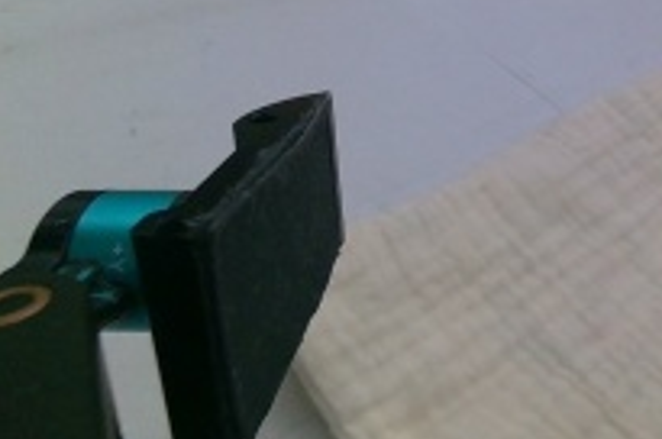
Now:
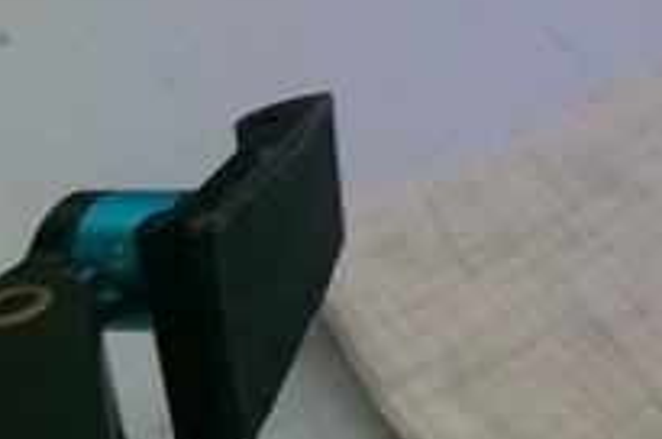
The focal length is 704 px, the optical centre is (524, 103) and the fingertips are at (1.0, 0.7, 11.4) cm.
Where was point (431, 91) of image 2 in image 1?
[391, 131]
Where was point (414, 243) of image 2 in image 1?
[372, 278]
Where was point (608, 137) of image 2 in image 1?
[561, 167]
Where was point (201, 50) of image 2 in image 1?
[167, 101]
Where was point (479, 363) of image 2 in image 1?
[437, 391]
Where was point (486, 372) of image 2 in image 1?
[443, 400]
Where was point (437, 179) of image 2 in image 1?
[395, 215]
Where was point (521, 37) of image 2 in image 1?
[480, 74]
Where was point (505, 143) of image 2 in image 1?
[461, 178]
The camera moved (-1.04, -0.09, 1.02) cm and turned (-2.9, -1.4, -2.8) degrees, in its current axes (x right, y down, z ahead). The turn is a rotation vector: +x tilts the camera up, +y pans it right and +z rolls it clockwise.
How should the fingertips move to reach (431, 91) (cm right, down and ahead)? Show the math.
Match in image 1: (391, 131)
Lens distortion: small
Without the rotation = (391, 131) rotated by (2.9, 1.4, 2.8) degrees = (408, 89)
Shift in x = 408 - 431 = -23 px
Pixels from centre = 408 - 524 = -116 px
Depth = (focal length * move right - pixels from centre * move ahead) / shift = (704 * (-1.04) - (-116) * 1.02) / (-23) = (-732.16 - (-118.32)) / (-23) = -613.84 / (-23) = 26.7 cm
Right of the camera = (x - centre x) * depth / focal length = (431 - 524) * 26.7 / 704 = -3.5 cm
Down from the camera = (y - centre y) * depth / focal length = (91 - 103) * 26.7 / 704 = -0.5 cm
Offset = (right, down, depth) - fingertips = (-3.5, -0.5, 26.7) - (1.0, 0.7, 11.4) = (-4.5, -1.2, 15.3) cm
Would closing now pinch that exact spot? no
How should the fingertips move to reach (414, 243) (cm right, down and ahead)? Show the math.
Match in image 1: (372, 278)
Lens distortion: small
Without the rotation = (372, 278) rotated by (2.9, 1.4, 2.8) degrees = (384, 233)
Shift in x = 384 - 414 = -30 px
Pixels from centre = 384 - 524 = -140 px
Depth = (focal length * move right - pixels from centre * move ahead) / shift = (704 * (-1.04) - (-140) * 1.02) / (-30) = (-732.16 - (-142.8)) / (-30) = -589.36 / (-30) = 19.6 cm
Right of the camera = (x - centre x) * depth / focal length = (414 - 524) * 19.6 / 704 = -3.1 cm
Down from the camera = (y - centre y) * depth / focal length = (243 - 103) * 19.6 / 704 = 3.9 cm
Offset = (right, down, depth) - fingertips = (-3.1, 3.9, 19.6) - (1.0, 0.7, 11.4) = (-4.1, 3.2, 8.2) cm
Would closing now pinch that exact spot? no
